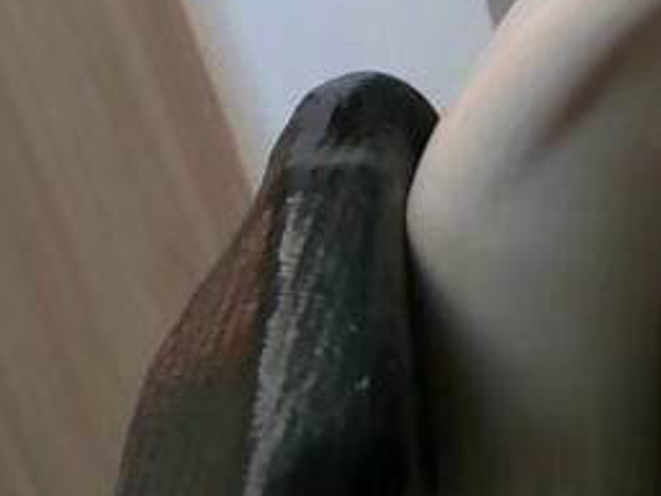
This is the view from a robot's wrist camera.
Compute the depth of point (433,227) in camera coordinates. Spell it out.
Seven centimetres.
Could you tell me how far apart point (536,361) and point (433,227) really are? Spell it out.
One centimetre.
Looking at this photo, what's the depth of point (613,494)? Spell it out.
Eight centimetres.
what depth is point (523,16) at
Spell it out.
Six centimetres.
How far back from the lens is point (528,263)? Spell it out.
Seven centimetres.
